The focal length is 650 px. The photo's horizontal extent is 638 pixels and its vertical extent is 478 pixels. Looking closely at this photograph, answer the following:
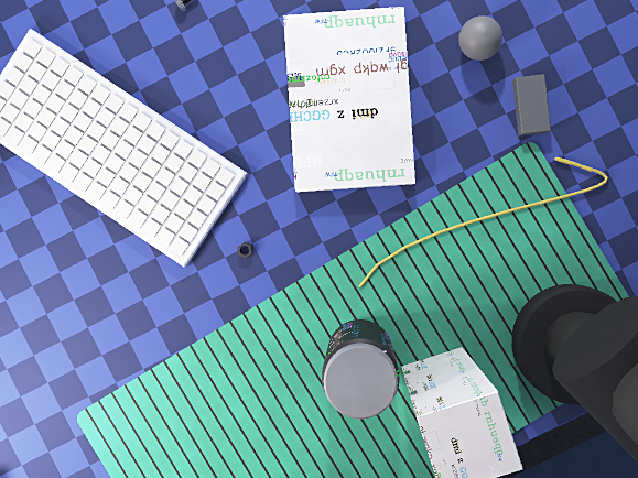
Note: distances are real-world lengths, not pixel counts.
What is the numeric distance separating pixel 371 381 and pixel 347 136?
278mm

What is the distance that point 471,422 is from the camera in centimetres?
55.2

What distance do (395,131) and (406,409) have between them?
319 mm

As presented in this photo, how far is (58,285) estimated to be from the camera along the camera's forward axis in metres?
0.773

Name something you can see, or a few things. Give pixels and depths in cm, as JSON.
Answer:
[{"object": "keyboard", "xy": [108, 148], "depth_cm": 75.1}, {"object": "box", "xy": [461, 421], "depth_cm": 55.3}, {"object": "jar", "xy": [360, 369], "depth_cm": 60.3}]

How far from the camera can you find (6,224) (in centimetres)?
77.5

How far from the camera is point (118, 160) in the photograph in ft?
2.453

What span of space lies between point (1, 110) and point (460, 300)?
1.874 ft

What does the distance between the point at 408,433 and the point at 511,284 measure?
20.9cm

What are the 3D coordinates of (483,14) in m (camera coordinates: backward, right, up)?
(-0.734, 0.188, 0.257)

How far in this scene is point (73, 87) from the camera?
74.8 centimetres

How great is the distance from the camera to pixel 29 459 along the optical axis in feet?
2.564

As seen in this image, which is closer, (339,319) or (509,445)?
(509,445)

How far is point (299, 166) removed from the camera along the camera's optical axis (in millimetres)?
731

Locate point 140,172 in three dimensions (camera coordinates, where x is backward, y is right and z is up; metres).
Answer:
(-0.746, -0.203, 0.076)

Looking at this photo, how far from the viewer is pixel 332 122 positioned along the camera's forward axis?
2.386 feet

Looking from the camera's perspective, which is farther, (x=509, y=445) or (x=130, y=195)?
(x=130, y=195)
